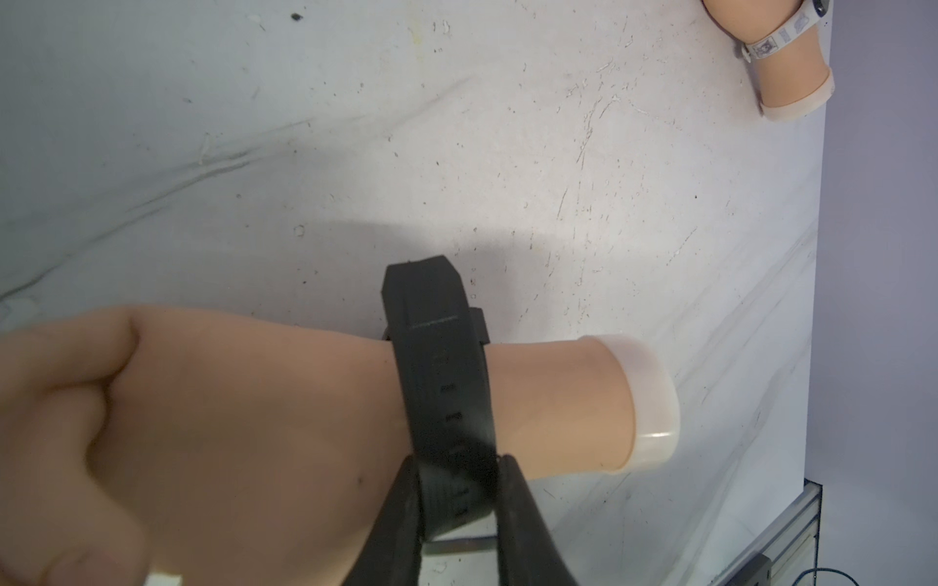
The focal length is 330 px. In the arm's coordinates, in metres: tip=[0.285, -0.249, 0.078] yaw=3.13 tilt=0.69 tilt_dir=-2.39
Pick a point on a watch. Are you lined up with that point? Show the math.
Watch: at (763, 47)
Going straight down, the gripper lands at: (462, 475)
Error right in the picture ≈ 0.316 m
Error up in the picture ≈ 0.240 m
Picture right, in the arm's axes = (cos(yaw), sin(yaw)) = (cos(3.13), sin(3.13)) = (-1.000, 0.012)
Picture up, in the arm's axes = (-sin(yaw), cos(yaw)) = (-0.012, -1.000)
Move = error right × picture right + error up × picture up = 0.316 × (-1.000, 0.012) + 0.240 × (-0.012, -1.000) = (-0.319, -0.236) m
Target = tip + move = (0.285, -0.249) + (-0.319, -0.236) = (-0.034, -0.485) m
Distance to move = √((-0.319)² + (-0.236)²) = 0.397 m
Lined up (within 0.02 m)? 0.397 ≥ 0.02, so no
